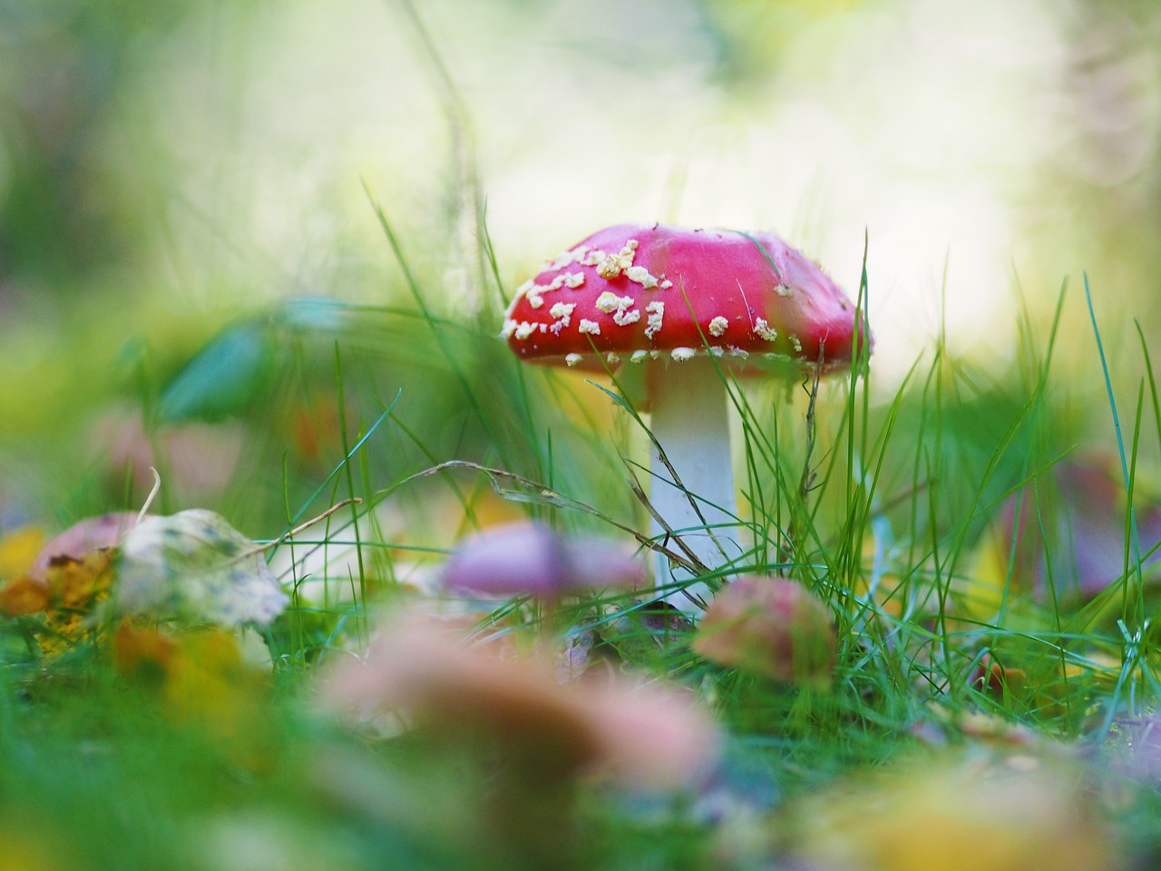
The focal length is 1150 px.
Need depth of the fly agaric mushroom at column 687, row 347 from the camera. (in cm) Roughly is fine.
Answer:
around 30 cm
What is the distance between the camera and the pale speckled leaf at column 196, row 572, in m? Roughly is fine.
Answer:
around 0.25 m
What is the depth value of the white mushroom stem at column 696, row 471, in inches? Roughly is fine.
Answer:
around 14 in
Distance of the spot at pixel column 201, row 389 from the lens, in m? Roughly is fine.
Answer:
around 0.41 m
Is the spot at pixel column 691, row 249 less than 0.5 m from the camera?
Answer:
yes
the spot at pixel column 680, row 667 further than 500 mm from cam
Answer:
no
